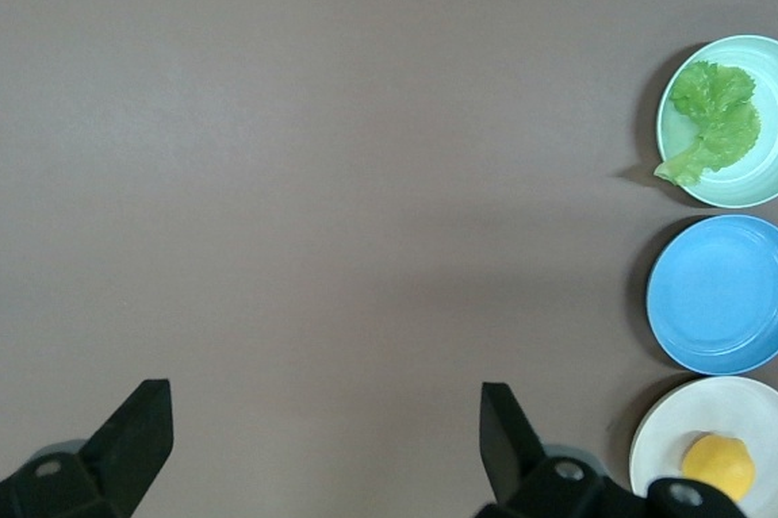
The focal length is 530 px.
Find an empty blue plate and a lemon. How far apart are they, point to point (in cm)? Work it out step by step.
Empty blue plate: at (719, 294), depth: about 64.2 cm
Lemon: at (716, 464), depth: about 62.8 cm
Offset across the image: about 20.4 cm
Depth offset = 64.2 - 62.8 = 1.4 cm
Straight-line distance = sqrt(offset across the image^2 + depth offset^2) = sqrt(20.4^2 + 1.4^2) = 20.4 cm
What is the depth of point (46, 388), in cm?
62.2
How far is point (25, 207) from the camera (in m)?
0.601
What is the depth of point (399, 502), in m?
0.656
